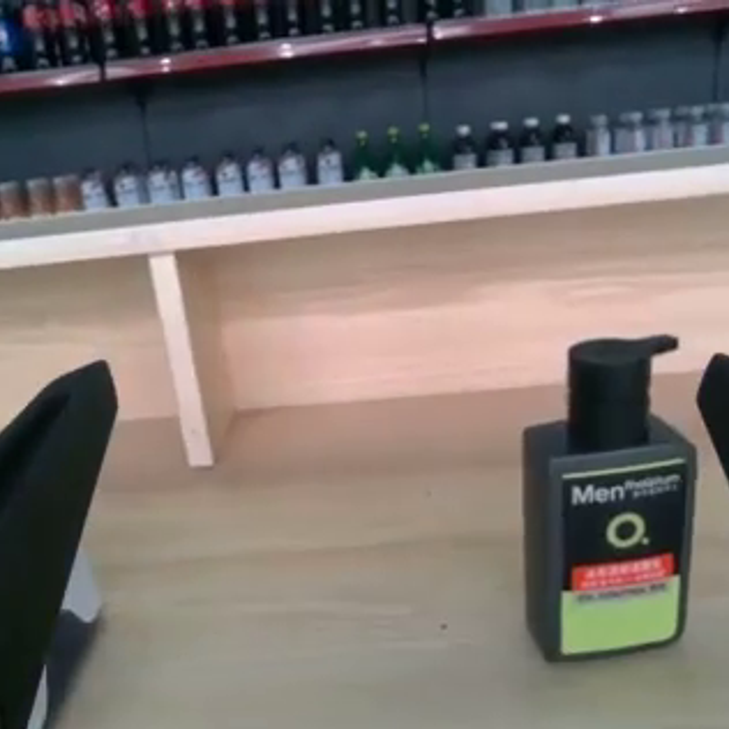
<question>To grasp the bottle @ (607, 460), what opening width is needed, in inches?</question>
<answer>around 2.8 in</answer>
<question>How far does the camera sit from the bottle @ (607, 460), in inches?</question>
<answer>around 12.5 in</answer>
